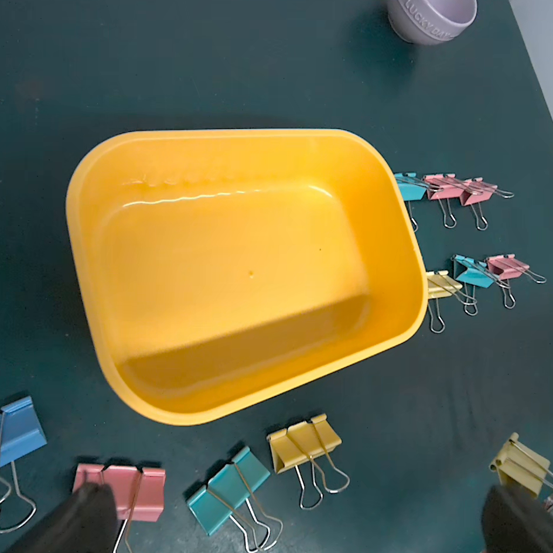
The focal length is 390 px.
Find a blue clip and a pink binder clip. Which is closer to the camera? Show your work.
Blue clip: pixel (229, 490), depth ≈ 26.7 cm
Pink binder clip: pixel (507, 268), depth ≈ 46.3 cm
Compare the depths: 26.7 < 46.3
Answer: blue clip
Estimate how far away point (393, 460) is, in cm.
34.0
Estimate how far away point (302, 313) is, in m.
0.33
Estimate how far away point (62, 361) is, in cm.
24.3
